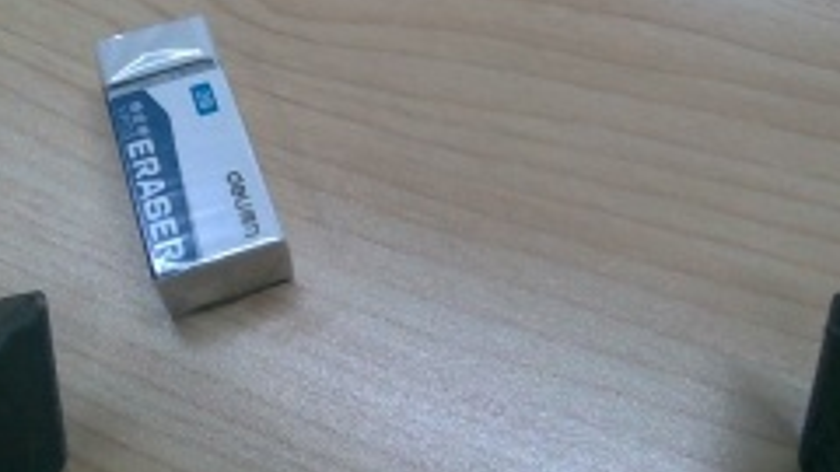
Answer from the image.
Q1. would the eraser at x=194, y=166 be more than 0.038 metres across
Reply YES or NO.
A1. NO

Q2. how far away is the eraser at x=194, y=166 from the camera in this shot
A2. approx. 0.103 metres

